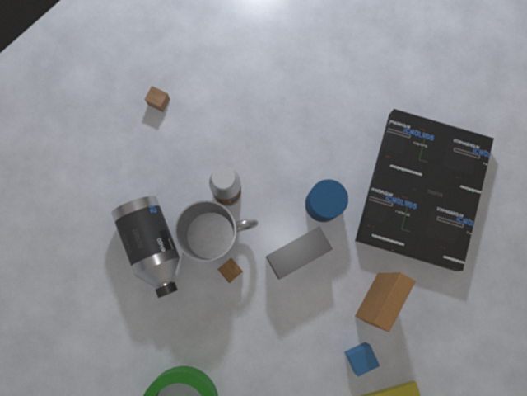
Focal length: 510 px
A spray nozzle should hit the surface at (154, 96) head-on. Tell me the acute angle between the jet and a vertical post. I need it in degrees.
0
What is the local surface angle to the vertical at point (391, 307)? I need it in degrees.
90
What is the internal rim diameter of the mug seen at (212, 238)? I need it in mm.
78
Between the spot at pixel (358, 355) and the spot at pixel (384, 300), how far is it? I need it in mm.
118
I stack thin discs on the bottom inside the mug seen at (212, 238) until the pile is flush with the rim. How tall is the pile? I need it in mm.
88
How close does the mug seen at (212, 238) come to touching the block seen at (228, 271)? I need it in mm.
8
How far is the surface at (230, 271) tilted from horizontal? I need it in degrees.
0
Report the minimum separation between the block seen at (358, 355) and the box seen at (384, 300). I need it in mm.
27
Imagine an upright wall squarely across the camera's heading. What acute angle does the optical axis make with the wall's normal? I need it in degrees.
81
